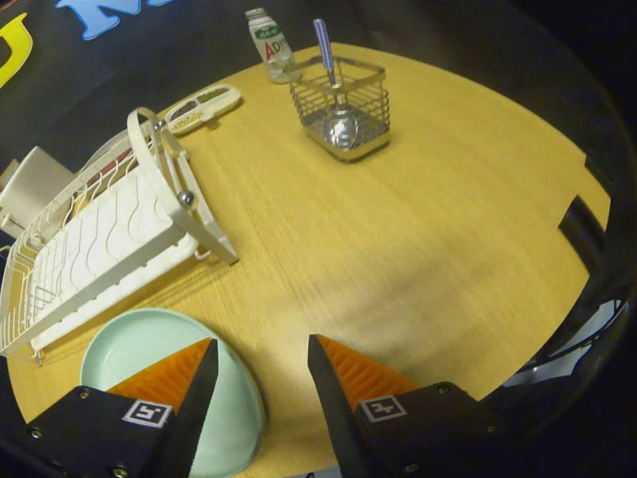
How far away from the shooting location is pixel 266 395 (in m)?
0.155

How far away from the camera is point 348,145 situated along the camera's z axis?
0.253m

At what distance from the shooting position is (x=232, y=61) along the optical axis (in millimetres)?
585

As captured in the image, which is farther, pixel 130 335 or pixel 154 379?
pixel 130 335

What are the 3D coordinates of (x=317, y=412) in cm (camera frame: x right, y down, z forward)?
(0.7, 13.4, 14.1)

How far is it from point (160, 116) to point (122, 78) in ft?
0.670

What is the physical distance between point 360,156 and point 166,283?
10.23 inches

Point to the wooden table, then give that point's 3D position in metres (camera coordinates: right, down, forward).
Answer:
(384,261), at (0.052, 0.020, 0.200)

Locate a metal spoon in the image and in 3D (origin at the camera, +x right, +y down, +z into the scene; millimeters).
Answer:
[340, 110], at (29, -148, 236)

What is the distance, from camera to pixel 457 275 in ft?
0.586

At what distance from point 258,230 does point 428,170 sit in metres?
0.185

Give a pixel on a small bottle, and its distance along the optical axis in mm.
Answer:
[271,45], 334 mm

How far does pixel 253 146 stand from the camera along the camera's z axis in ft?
1.100

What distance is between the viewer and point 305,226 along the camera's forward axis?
23.6cm

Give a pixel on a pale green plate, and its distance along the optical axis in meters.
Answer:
[148,345], 0.186 meters

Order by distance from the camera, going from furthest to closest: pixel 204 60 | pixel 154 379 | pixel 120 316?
pixel 204 60
pixel 120 316
pixel 154 379

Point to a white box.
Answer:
[24,189]

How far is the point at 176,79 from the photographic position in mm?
532

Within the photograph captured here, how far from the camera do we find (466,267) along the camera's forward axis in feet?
0.589

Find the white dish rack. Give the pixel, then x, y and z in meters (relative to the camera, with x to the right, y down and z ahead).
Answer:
(108, 240), at (-0.278, 0.002, 0.269)

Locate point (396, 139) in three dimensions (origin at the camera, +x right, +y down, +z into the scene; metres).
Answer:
(0.097, -0.131, 0.280)

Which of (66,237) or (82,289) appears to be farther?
(66,237)

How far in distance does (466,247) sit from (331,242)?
4.54 inches
